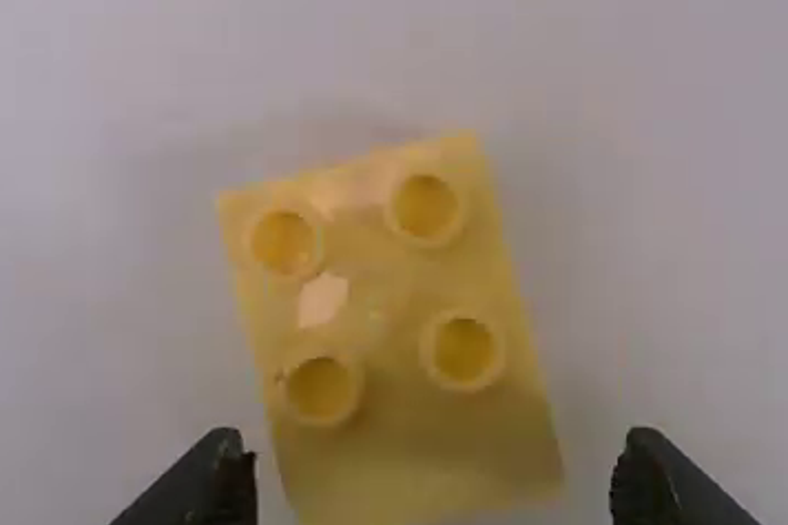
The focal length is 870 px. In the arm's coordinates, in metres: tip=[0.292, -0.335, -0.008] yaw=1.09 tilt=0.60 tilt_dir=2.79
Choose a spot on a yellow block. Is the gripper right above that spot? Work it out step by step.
Yellow block: pixel (388, 328)
Going straight down, the gripper lands at: (428, 477)
Offset right in the image ≈ -0.004 m
Offset up in the image ≈ 0.017 m
Image right, in the arm's axes = (cos(yaw), sin(yaw)) = (cos(1.09), sin(1.09)) = (0.462, 0.887)
Image up, in the arm's axes = (-sin(yaw), cos(yaw)) = (-0.887, 0.462)
Move = offset right · image right + offset up · image up = -0.004 · (0.462, 0.887) + 0.017 · (-0.887, 0.462) = (-0.017, 0.004) m
Target = tip + move = (0.292, -0.335) + (-0.017, 0.004) = (0.275, -0.331) m
Distance to move = √((-0.017)² + 0.004²) = 0.017 m
Lined up (within 0.02 m)? 0.017 < 0.02, so yes
